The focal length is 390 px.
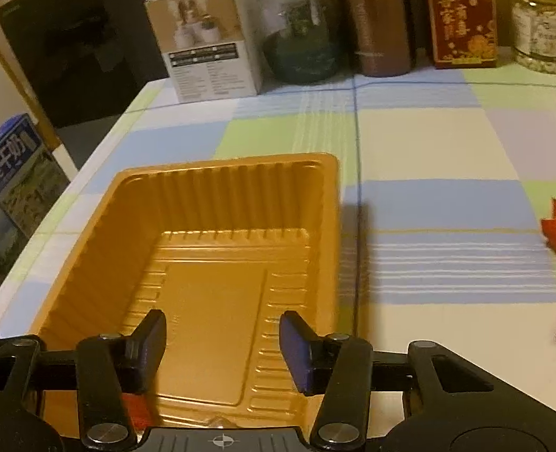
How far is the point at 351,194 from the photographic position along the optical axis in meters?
0.39

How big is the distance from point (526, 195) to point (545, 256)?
0.249ft

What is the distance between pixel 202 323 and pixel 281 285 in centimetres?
7.1

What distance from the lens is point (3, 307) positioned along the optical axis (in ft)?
1.15

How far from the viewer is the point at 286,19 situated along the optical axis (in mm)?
514

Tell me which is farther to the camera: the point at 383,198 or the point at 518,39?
the point at 518,39

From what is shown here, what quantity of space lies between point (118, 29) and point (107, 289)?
64.8 cm

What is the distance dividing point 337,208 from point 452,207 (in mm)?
135

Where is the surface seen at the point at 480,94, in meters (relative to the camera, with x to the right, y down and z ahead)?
(0.286, -0.177, 0.473)

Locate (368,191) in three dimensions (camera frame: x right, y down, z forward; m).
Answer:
(0.090, -0.034, 0.385)

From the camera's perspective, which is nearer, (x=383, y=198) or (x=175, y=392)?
(x=175, y=392)

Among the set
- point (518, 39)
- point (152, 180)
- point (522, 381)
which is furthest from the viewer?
point (518, 39)

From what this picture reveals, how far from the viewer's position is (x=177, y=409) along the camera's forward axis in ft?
0.83

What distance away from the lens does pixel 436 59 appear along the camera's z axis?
52.9 centimetres

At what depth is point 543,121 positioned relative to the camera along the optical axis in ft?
1.34

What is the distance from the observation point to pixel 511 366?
0.23 meters

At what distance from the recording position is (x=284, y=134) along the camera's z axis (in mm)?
490

